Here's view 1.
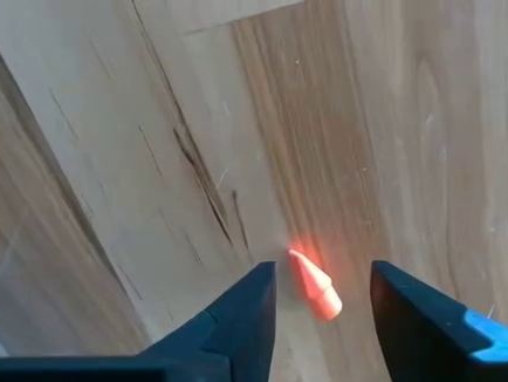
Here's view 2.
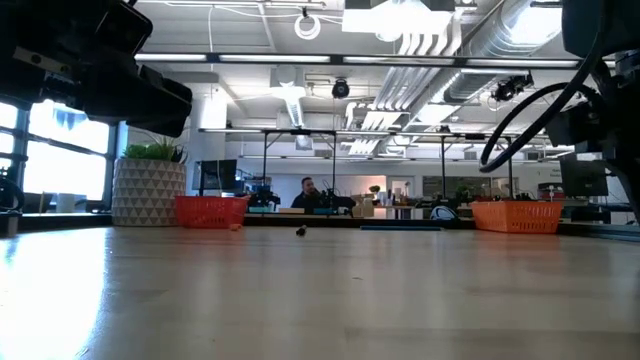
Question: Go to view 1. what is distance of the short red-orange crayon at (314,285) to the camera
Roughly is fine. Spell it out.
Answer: Five inches

